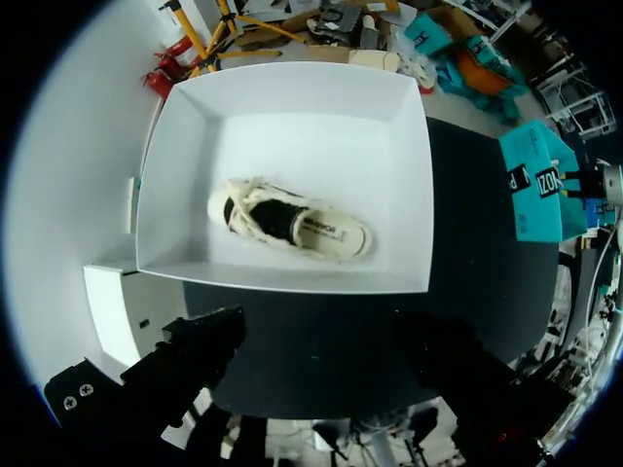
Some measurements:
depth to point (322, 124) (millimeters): 338
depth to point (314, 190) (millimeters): 339
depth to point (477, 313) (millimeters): 349
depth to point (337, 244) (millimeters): 312
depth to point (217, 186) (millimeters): 338
